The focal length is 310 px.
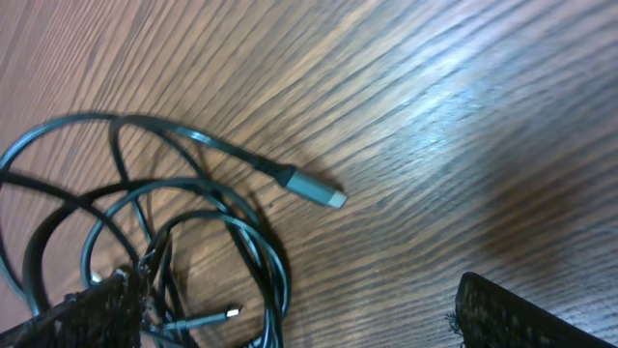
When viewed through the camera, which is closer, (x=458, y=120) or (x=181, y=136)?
(x=458, y=120)

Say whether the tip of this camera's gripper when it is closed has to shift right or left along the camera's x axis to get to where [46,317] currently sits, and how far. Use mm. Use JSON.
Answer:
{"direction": "left", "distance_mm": 53}

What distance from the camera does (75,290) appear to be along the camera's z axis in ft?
0.877

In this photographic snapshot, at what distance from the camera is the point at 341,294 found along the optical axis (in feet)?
0.475

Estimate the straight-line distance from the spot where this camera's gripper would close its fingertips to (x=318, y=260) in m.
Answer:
0.055

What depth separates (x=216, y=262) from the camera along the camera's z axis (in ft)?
0.598

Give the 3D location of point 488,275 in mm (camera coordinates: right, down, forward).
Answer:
(67, 38, 115)

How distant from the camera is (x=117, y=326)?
7.7 cm

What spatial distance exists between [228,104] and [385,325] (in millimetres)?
132

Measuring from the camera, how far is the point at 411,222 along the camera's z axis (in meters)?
0.127

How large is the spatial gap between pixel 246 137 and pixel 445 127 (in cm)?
9.5

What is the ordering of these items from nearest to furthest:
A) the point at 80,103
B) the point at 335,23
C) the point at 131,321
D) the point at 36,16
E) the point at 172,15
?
the point at 131,321 < the point at 335,23 < the point at 172,15 < the point at 80,103 < the point at 36,16

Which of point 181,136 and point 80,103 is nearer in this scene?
point 181,136

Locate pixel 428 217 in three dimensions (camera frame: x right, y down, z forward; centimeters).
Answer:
(4.8, 1.8, 12.4)

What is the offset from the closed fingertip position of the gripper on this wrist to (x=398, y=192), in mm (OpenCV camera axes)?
(38, -27, 34)

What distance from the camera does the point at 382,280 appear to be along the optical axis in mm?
135

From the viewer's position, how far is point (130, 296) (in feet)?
0.271

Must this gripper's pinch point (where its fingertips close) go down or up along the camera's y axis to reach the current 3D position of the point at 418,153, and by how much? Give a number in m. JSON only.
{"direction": "up", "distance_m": 0.042}

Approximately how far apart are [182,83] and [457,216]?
0.524ft

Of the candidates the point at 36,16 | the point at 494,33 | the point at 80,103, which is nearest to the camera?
the point at 494,33

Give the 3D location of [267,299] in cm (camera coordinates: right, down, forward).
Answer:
(-1.9, 6.4, 15.8)

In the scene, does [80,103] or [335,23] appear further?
[80,103]

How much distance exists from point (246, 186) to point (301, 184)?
0.038 m

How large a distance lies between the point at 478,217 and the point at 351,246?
5.3cm

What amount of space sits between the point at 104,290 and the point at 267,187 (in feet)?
0.301

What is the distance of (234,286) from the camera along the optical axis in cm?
17.7

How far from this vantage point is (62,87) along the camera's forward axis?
0.249 meters
